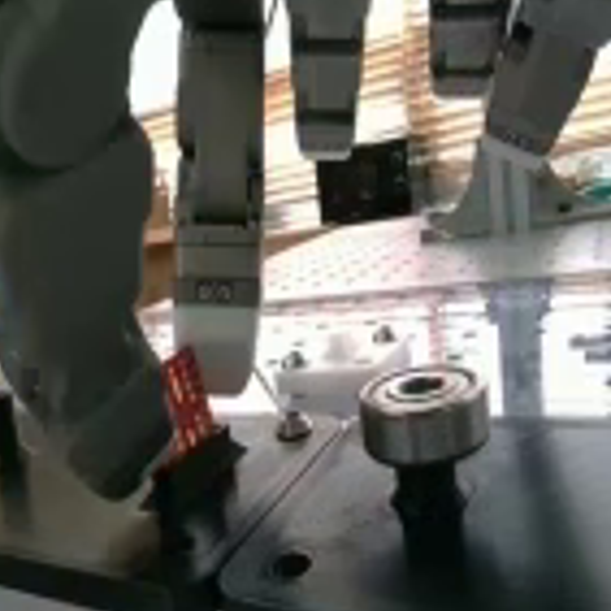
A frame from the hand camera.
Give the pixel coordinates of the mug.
Can't see any mug.
Check whether the camera can see a black holder.
Yes.
How much distance separates the camera from the red PCB board?
Approx. 143mm.
How far is point [153, 106] to point [405, 36]?
Approx. 1471mm.
